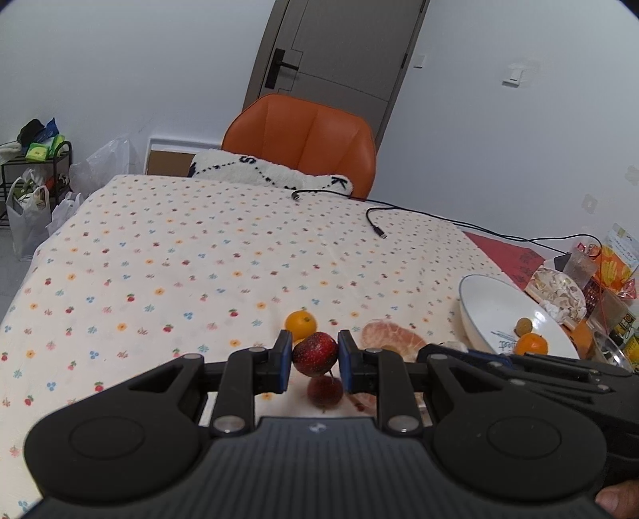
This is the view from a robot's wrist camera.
[request] Pixel x=308, y=79 is further than pixel x=436, y=388 by how much?
[reply] 134.9 centimeters
[request] Pixel x=498, y=343 is further than pixel x=191, y=432 by how much?
[reply] 24.4 centimeters
[request] Pixel x=112, y=109 is further than pixel x=197, y=198 by how much?
[reply] 77.0 centimeters
[request] Give me the range from the camera to pixel x=159, y=169.
[reply] 138.7 centimeters
[request] Measure the straight-line distance from pixel x=191, y=432 to pixel x=498, y=343.
[reply] 34.9 centimeters
